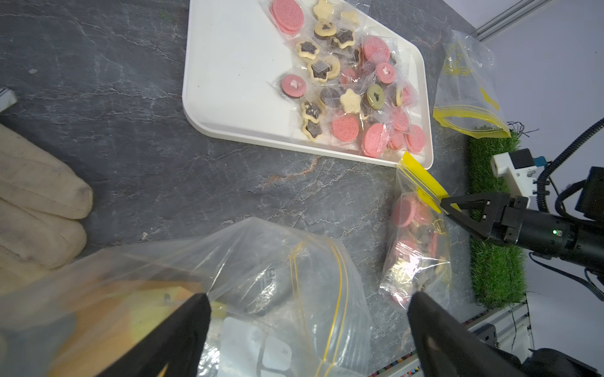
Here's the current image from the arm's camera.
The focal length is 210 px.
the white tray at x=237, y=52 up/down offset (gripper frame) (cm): 10.6 up
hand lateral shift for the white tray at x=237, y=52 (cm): 7.6 to the left
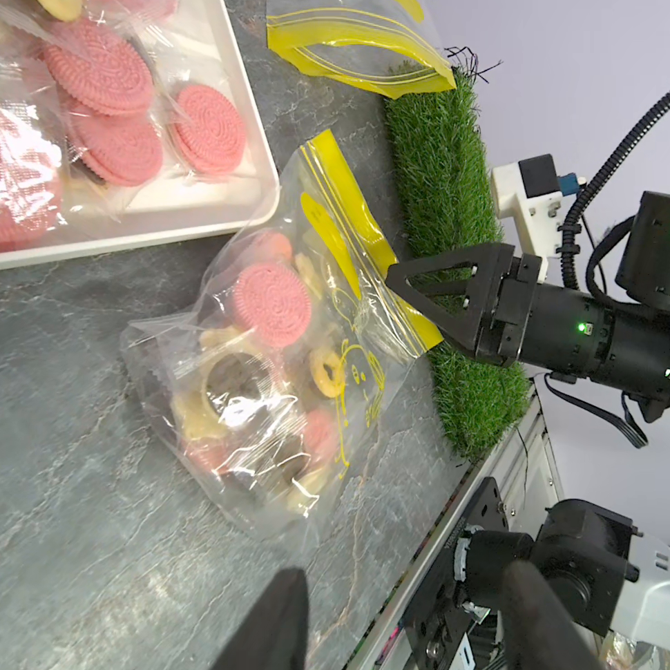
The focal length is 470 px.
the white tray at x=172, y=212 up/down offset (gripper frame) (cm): 2.9 up
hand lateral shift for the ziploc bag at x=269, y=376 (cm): 6.7 to the left
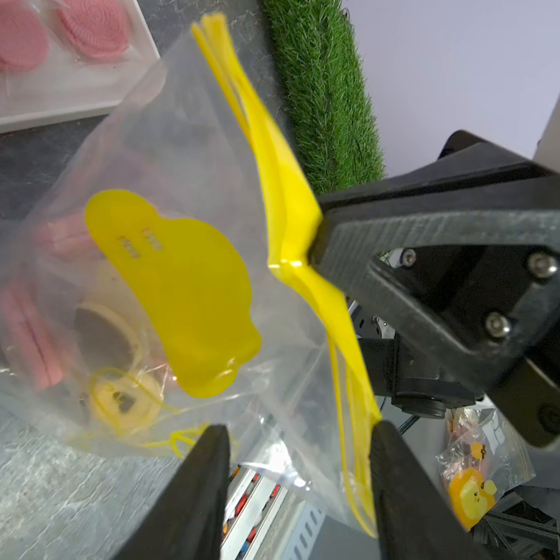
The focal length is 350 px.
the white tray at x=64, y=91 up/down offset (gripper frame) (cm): 7.2 up
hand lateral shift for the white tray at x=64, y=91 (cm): 13.7 to the left
